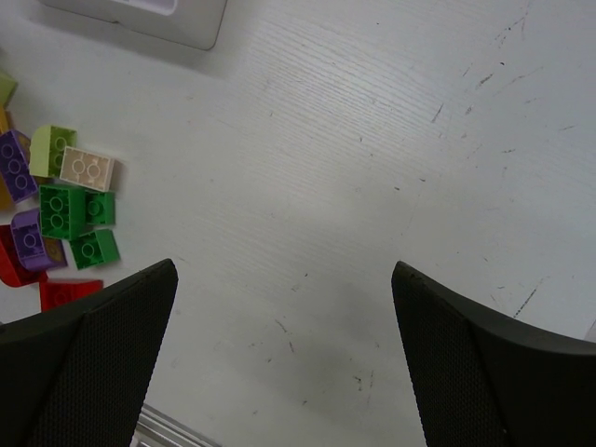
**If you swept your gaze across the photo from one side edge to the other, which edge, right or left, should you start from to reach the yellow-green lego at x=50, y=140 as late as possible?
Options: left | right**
right

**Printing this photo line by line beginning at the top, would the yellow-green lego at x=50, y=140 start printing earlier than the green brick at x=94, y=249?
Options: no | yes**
yes

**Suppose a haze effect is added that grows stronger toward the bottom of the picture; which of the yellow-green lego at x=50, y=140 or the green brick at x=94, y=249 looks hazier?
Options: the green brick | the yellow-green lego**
the green brick

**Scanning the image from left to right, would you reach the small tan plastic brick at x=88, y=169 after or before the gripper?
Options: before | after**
before

